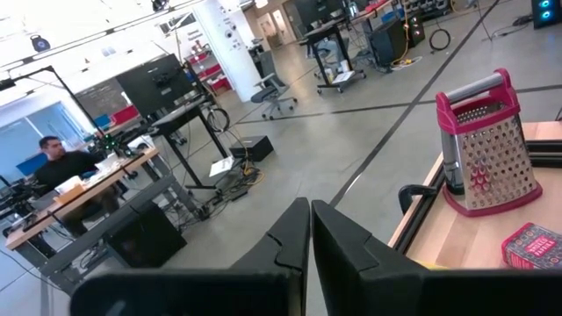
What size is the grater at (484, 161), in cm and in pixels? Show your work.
Actual size: about 24.3 cm
Opposite edges: (464, 86), (498, 212)
Size in the image = sqrt((498 - 464)^2 + (212 - 86)^2) = 131 px
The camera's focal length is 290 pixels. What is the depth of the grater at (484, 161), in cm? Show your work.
Depth = focal length * actual size / size in the image = 290 * 24.3 / 131 = 53.8 cm
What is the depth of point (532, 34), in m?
3.083
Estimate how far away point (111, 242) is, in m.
2.299
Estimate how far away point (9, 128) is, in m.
4.117
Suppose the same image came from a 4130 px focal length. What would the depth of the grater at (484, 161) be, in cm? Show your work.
Depth = focal length * actual size / size in the image = 4130 * 24.3 / 131 = 766.1 cm
